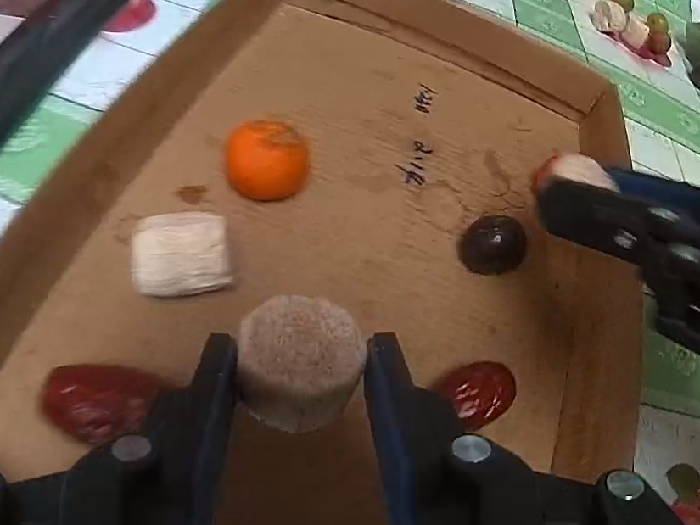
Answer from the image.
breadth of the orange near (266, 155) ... 3.2 centimetres
